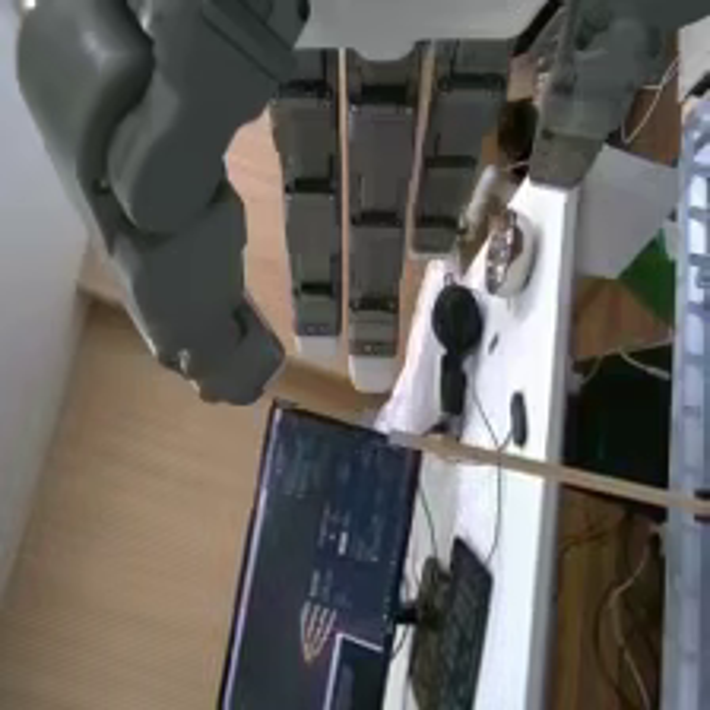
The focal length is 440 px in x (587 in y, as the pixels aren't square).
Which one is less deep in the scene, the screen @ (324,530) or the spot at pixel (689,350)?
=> spot at pixel (689,350)
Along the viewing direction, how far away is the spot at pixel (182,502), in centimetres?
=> 250.0
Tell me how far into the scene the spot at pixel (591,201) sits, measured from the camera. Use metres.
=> 0.633
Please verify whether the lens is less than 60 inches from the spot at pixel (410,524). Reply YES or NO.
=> YES
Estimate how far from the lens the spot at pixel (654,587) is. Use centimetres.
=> 121.3
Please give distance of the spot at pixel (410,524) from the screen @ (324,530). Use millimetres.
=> 172
